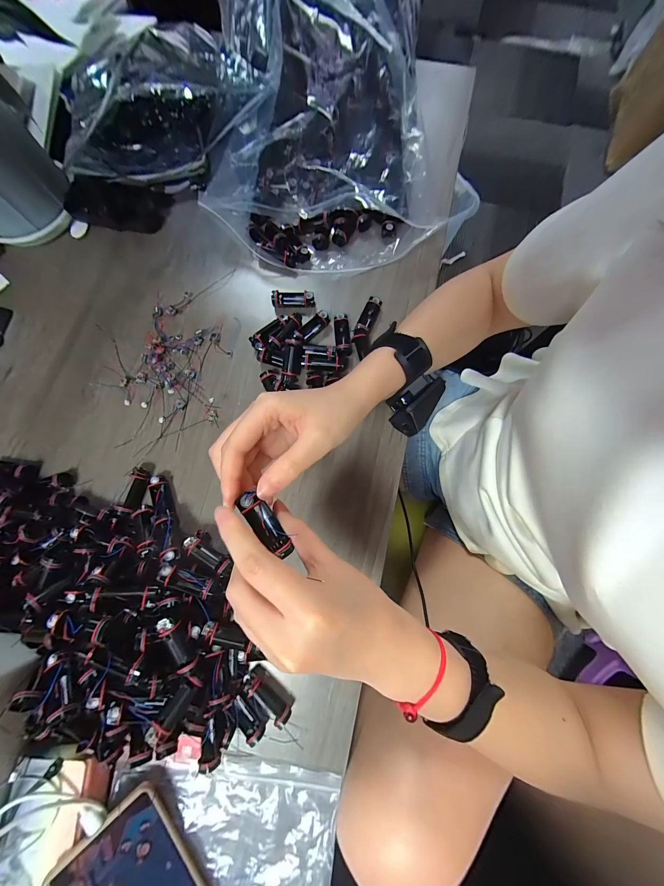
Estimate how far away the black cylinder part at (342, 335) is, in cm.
34.9
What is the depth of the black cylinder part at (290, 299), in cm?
35.9
